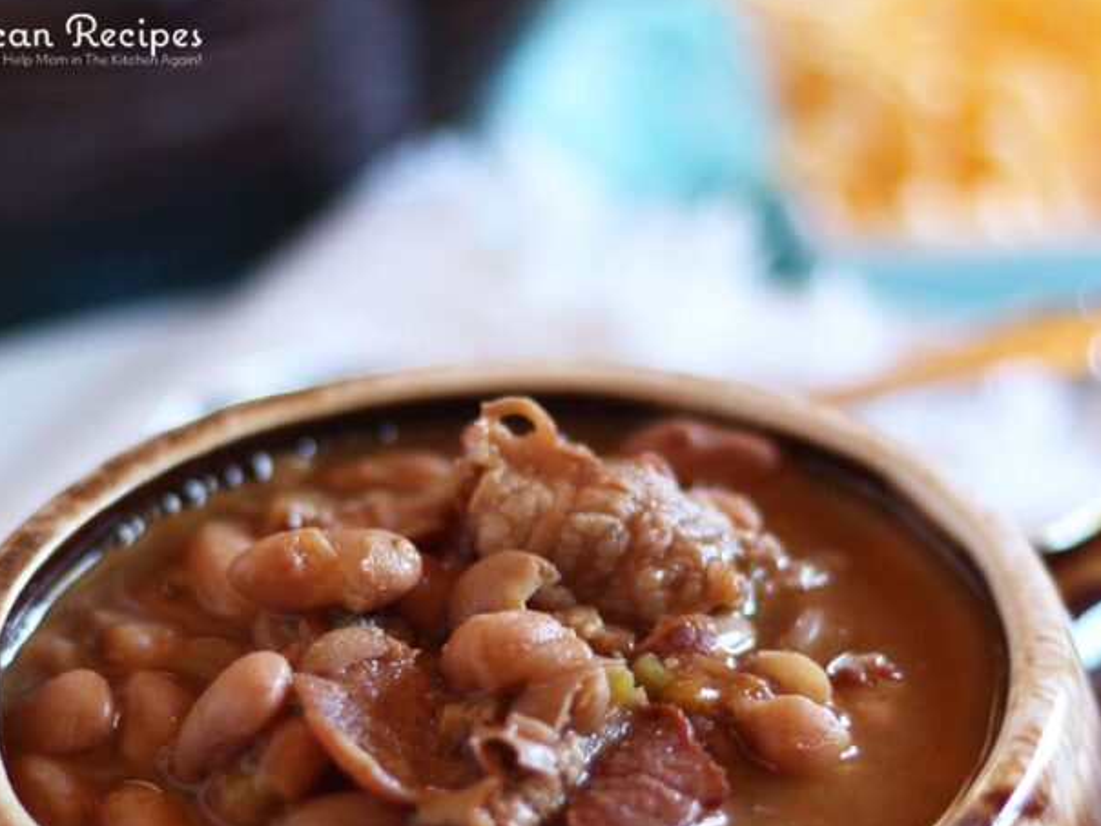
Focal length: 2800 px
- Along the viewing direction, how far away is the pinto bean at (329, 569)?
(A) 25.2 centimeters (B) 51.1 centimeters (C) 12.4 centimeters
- A
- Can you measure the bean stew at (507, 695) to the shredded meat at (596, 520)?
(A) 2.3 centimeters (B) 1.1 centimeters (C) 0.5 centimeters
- A
